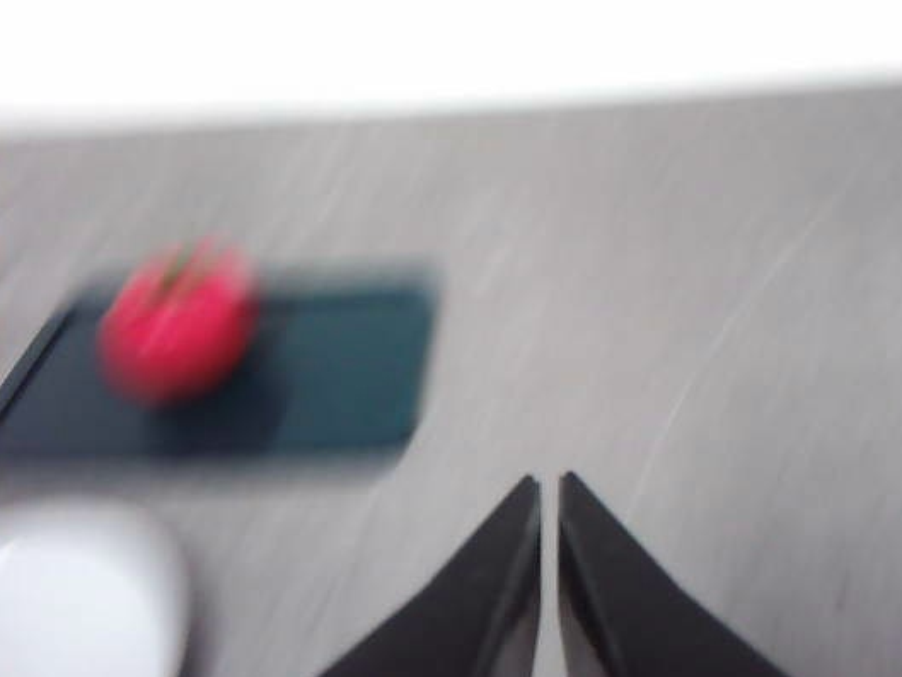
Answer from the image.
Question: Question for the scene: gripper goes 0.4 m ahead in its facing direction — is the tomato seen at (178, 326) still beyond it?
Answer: no

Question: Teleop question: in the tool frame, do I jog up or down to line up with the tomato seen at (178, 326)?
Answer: down

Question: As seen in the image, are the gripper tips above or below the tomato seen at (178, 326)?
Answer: below

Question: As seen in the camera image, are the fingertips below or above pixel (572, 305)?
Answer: below

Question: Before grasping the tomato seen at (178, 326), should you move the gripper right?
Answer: no

